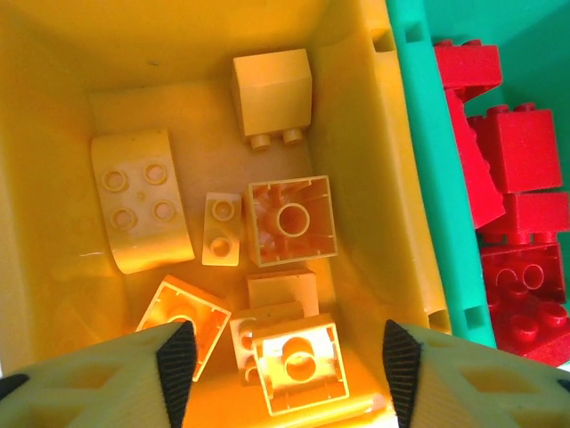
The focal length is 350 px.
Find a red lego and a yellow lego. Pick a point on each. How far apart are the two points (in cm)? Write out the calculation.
Red lego: at (517, 138), depth ~ 16.3 cm
Yellow lego: at (134, 167), depth ~ 14.4 cm
Offset in the image plane ~ 17.4 cm
Depth offset = 16.3 - 14.4 = 1.9 cm
Total distance = sqrt(offset in the image plane**2 + depth offset**2) = sqrt(17.4**2 + 1.9**2) = 17.5 cm
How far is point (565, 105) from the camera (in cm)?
16.7
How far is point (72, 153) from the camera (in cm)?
12.5
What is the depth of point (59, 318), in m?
0.096
